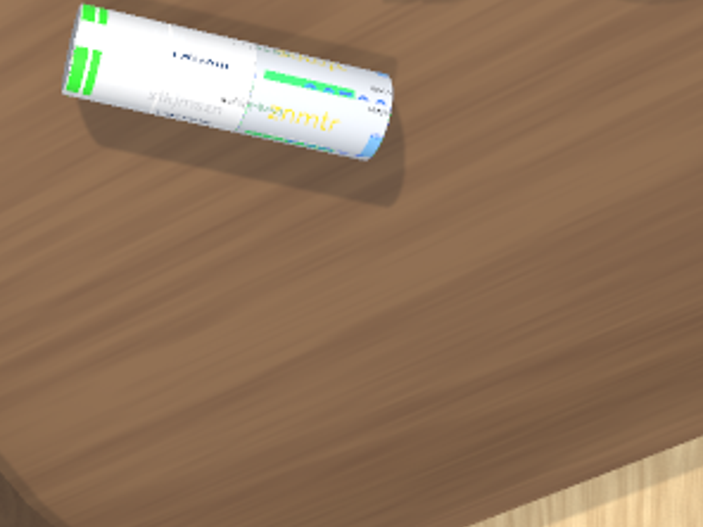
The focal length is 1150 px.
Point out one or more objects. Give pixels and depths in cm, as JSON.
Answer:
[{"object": "battery", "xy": [226, 84], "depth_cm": 22.5}]

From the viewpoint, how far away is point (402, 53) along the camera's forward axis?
0.814 ft

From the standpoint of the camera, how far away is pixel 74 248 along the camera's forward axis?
25.9 centimetres

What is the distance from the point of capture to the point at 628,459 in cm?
29.8

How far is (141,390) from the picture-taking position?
0.934ft
